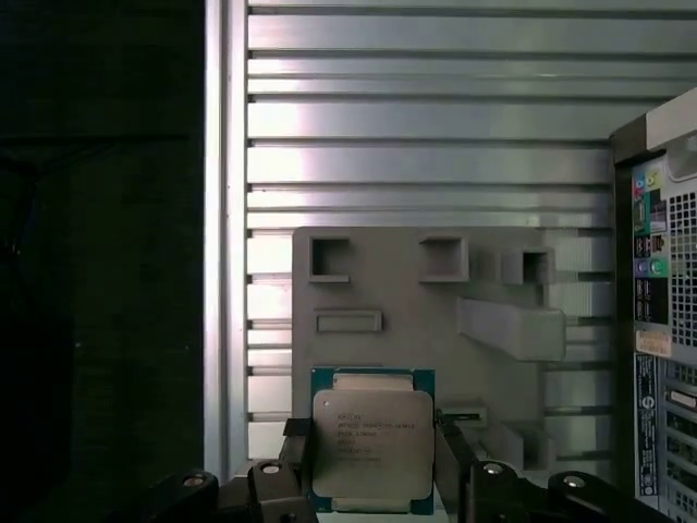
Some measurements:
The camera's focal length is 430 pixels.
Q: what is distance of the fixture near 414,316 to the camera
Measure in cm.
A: 37.3
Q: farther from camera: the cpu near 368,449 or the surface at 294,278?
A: surface at 294,278
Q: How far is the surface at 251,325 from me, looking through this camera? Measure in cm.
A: 37.9
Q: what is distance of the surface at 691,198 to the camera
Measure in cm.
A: 30.8
